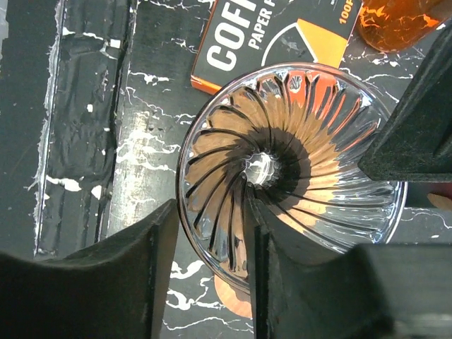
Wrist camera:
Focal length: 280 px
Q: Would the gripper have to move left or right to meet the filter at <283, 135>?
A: Right, no doubt.
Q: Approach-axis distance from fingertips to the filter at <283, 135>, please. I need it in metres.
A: Around 0.049 metres to go.
